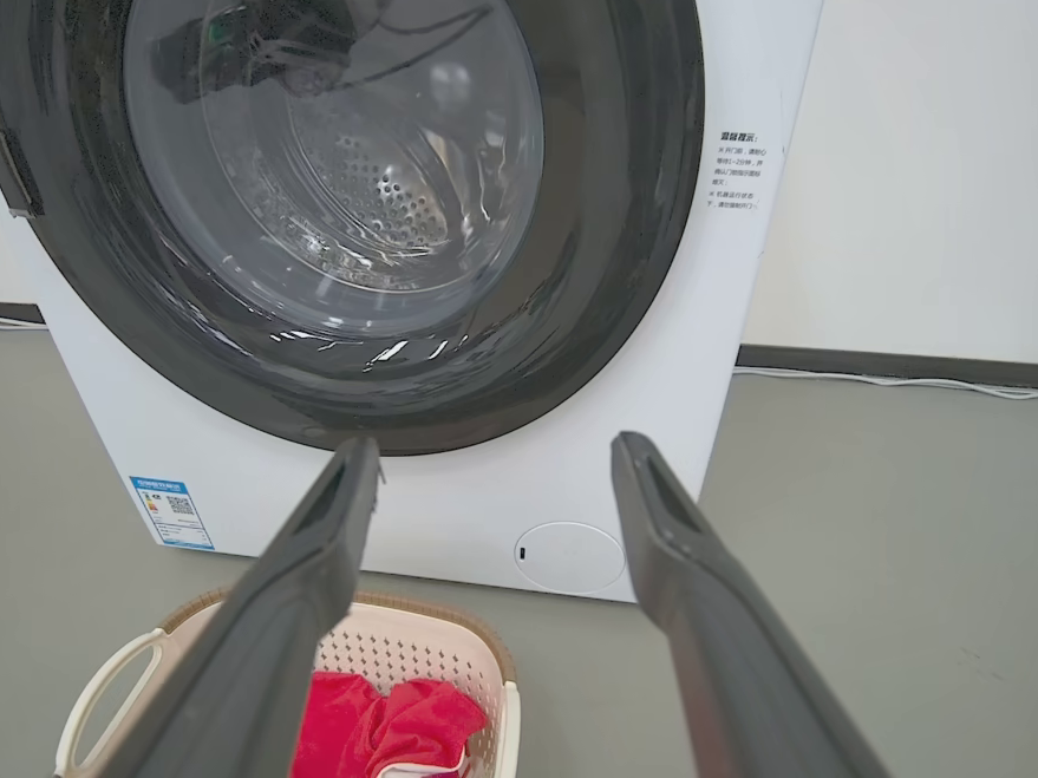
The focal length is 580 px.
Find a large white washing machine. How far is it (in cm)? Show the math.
Position in the image: (383, 154)
Endpoints: (25, 263), (757, 263)
Apparent span = 757 − 25 = 732 px
Physical span ≈ 62.0 cm
Depth = focal length × physical span / apparent span = 580 × 62.0 / 732 = 49.1 cm
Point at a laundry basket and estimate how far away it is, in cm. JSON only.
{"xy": [404, 640], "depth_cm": 52.1}
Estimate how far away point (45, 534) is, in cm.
80.3
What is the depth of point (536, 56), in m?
0.363
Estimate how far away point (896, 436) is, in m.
0.982
